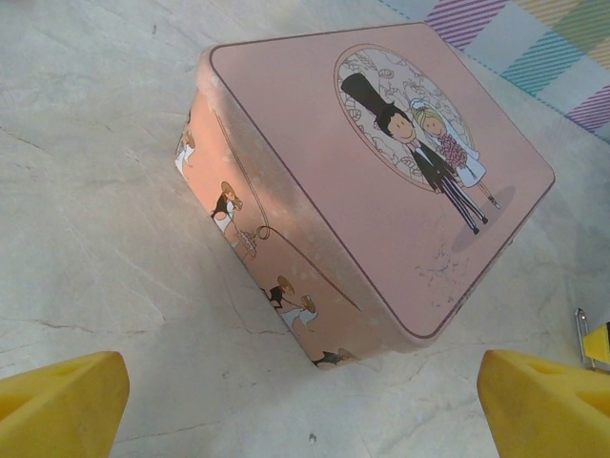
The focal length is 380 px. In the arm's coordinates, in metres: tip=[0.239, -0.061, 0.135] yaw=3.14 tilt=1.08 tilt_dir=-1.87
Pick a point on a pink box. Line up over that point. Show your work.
Pink box: pixel (360, 172)
Where the gripper would land: (186, 415)
Offset right in the image ≈ 0.053 m
Offset up in the image ≈ 0.108 m
Image right, in the arm's axes = (cos(yaw), sin(yaw)) = (cos(3.14), sin(3.14)) = (-1.000, 0.002)
Image up, in the arm's axes = (-sin(yaw), cos(yaw)) = (-0.002, -1.000)
Move = offset right × image right + offset up × image up = 0.053 × (-1.000, 0.002) + 0.108 × (-0.002, -1.000) = (-0.053, -0.108) m
Goal = tip + move = (0.239, -0.061) + (-0.053, -0.108) = (0.186, -0.169) m
Distance to move = √((-0.053)² + (-0.108)²) = 0.120 m
Lined up before moving (within 0.02 m)? 0.120 ≥ 0.02, so no
